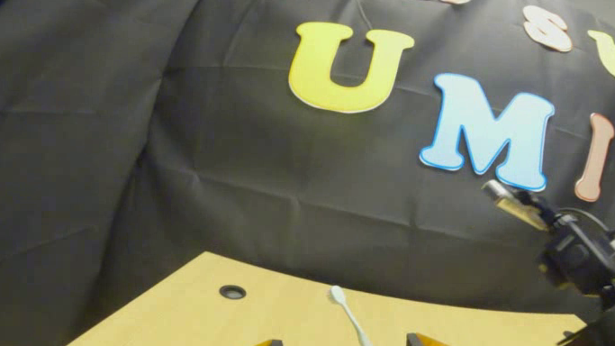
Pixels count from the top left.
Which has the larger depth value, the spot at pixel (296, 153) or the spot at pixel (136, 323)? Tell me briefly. The spot at pixel (296, 153) is the more distant one.
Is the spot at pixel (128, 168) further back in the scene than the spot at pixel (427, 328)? yes
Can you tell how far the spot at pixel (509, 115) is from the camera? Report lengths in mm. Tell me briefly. 759 millimeters from the camera.
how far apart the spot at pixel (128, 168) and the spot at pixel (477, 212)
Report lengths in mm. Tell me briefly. About 1206 millimeters.
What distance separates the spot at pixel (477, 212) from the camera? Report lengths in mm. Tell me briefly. Its depth is about 768 millimeters.
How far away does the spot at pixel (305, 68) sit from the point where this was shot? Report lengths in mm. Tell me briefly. I'd say 882 millimeters.
